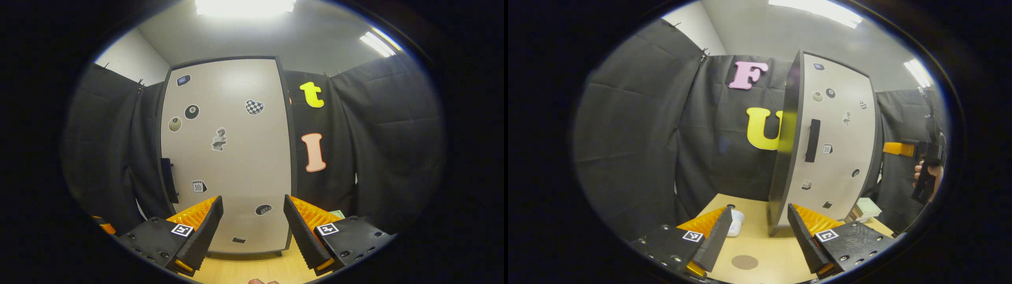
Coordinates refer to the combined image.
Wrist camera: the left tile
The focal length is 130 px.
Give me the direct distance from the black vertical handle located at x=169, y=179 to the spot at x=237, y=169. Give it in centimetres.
18.3 centimetres.

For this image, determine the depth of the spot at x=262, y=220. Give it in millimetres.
309 millimetres.

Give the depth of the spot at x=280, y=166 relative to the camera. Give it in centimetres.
30.7 centimetres.

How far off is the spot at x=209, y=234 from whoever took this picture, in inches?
3.1 inches.

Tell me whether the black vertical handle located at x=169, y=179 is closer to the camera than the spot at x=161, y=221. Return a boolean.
False

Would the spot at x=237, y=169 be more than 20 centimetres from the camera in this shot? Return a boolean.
True

